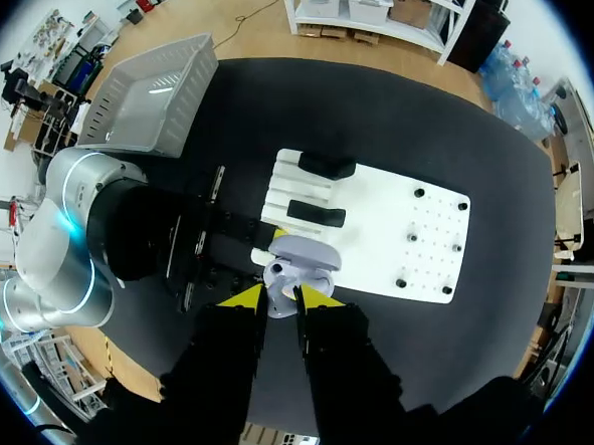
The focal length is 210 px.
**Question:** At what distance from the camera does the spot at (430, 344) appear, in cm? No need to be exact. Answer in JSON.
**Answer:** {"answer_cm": 24}

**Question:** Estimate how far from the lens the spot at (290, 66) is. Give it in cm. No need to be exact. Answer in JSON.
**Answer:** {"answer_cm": 29}

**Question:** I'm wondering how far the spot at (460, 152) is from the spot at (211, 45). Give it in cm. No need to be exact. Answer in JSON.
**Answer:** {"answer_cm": 46}

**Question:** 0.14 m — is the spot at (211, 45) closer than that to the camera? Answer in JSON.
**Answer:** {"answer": false}

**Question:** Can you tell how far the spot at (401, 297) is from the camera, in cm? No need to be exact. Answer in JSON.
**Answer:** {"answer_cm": 25}

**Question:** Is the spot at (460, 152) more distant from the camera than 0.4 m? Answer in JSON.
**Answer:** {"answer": false}

